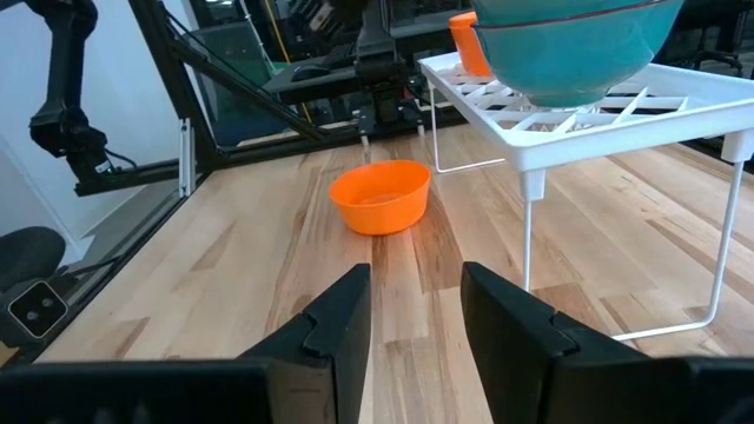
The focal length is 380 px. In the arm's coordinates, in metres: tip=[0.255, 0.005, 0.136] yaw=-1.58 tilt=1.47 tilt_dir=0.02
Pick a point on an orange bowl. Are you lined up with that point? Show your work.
Orange bowl: at (381, 192)
Spot straight below the gripper: below the image
Error right in the image ≈ -0.042 m
Error up in the image ≈ 0.372 m
Image right, in the arm's axes = (cos(yaw), sin(yaw)) = (cos(-1.58), sin(-1.58)) = (-0.009, -1.000)
Image up, in the arm's axes = (-sin(yaw), cos(yaw)) = (1.000, -0.009)
Move = error right * image right + error up * image up = -0.042 * (-0.009, -1.000) + 0.372 * (1.000, -0.009) = (0.372, 0.039) m
New position = tip + move = (0.255, 0.005) + (0.372, 0.039) = (0.627, 0.044) m
Length of the move = sqrt(0.372^2 + 0.039^2) = 0.374 m
Lined up (within 0.02 m)? 0.374 >= 0.02, so no
